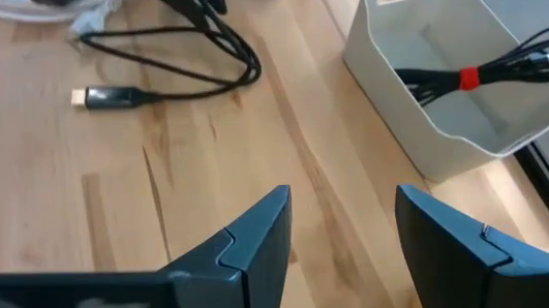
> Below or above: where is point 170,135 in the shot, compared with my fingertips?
above
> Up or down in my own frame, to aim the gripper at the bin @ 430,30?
up
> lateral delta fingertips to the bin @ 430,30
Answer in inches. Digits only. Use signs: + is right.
4.7
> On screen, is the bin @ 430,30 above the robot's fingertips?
yes
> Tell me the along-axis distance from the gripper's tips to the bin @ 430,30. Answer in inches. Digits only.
12.6
